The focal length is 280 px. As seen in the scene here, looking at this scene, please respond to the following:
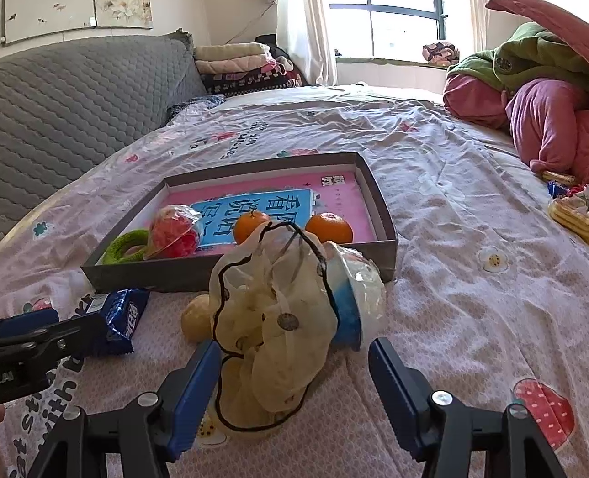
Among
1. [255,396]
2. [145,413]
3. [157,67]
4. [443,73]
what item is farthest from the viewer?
[443,73]

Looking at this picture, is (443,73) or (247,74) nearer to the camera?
(247,74)

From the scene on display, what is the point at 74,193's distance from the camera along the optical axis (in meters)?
0.514

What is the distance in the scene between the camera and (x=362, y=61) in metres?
2.342

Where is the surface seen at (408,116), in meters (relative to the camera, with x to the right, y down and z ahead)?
(0.303, -0.338, 0.662)

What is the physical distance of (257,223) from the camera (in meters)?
0.247

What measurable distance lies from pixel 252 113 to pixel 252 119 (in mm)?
102

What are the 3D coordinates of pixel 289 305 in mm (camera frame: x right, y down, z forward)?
(-2, 29, 118)

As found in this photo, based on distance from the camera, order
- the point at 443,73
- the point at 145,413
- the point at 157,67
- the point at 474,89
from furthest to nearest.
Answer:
the point at 443,73 → the point at 157,67 → the point at 474,89 → the point at 145,413

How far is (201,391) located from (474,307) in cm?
18.5

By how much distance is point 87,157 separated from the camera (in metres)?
0.759

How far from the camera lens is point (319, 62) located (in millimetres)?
2235

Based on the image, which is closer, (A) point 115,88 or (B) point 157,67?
(A) point 115,88

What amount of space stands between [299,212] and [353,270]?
0.170 metres

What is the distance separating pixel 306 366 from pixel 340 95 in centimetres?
129.7

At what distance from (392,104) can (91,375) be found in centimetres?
96.1

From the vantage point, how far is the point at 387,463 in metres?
0.101

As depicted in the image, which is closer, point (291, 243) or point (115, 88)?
point (291, 243)

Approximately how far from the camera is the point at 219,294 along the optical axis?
15.6 centimetres

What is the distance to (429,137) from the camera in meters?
0.518

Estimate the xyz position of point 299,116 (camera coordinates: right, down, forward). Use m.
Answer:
(0.012, -0.336, 0.717)

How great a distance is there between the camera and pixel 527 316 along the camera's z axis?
154 mm

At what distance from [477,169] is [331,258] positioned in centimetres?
37.2
